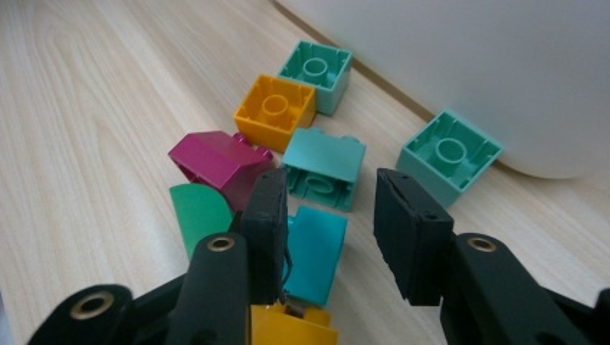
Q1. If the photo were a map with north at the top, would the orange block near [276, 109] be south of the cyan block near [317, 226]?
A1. No.

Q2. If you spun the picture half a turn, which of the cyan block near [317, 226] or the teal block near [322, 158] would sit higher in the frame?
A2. The cyan block.

